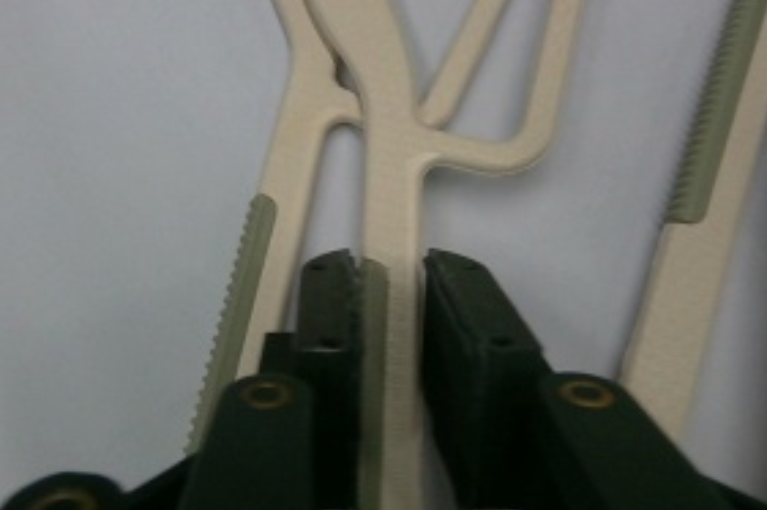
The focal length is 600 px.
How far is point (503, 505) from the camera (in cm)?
7.5
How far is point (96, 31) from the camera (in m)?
0.139
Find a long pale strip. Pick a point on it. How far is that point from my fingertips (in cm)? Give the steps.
Where the fingertips would meet: pixel (384, 298), depth ~ 11.2 cm
Long pale strip: pixel (689, 260), depth ~ 10.8 cm
Ahead = object depth - fingertip depth = 10.8 - 11.2 = -0.4 cm
Right of the fingertips ~ 5.6 cm
Down from the fingertips ~ -0.7 cm
Total distance = sqrt(ahead**2 + right**2 + down**2) = sqrt((-0.4)**2 + 5.6**2 + (-0.7)**2) = 5.7 cm
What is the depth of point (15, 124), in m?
0.132
